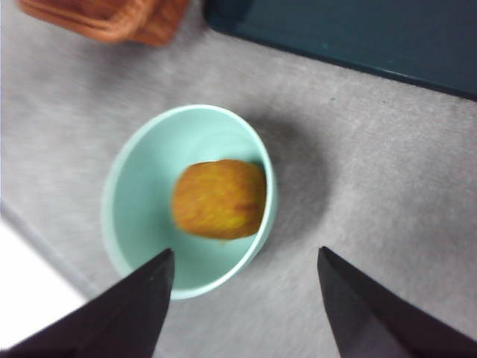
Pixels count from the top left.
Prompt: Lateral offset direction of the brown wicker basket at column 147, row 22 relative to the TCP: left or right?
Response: Left.

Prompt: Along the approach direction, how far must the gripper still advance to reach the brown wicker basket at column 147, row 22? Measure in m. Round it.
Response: 0.21 metres.

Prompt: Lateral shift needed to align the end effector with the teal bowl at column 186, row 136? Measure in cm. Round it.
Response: Left by 4 centimetres.

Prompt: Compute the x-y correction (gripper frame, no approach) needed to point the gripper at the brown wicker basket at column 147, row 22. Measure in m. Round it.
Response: Left by 0.08 metres; up by 0.09 metres.

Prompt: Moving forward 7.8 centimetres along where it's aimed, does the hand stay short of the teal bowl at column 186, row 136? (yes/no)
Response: Yes.

